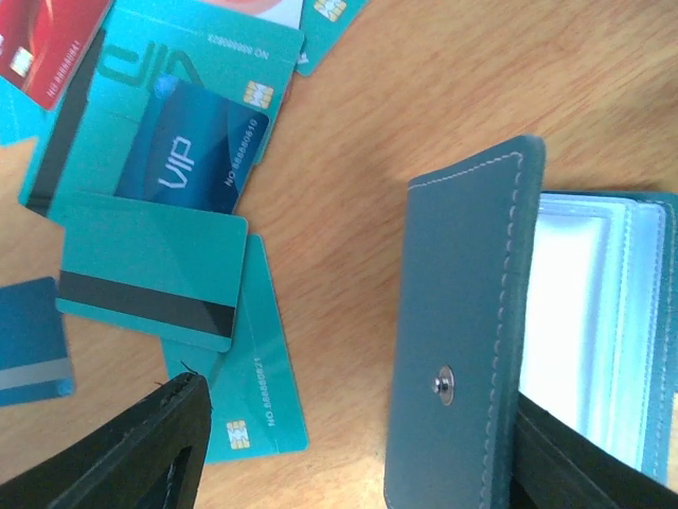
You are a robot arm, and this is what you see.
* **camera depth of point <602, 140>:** 5.3 inches
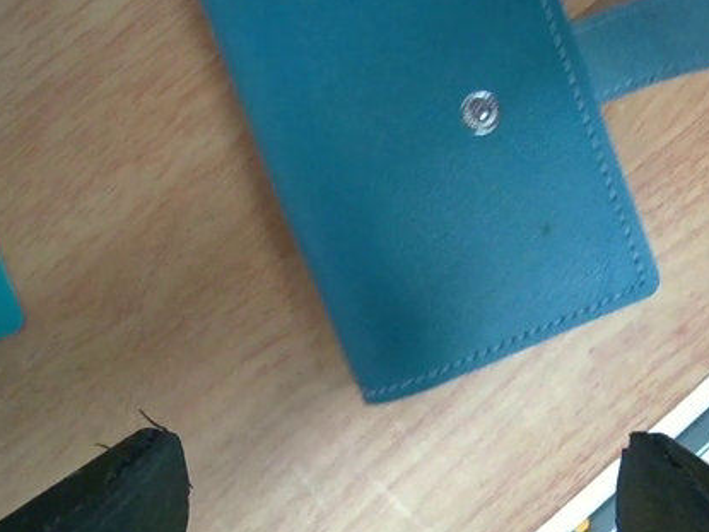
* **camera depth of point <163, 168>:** 6.2 inches
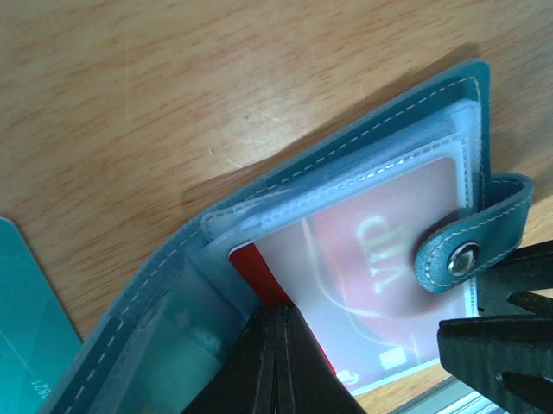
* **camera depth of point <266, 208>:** 2.9 inches
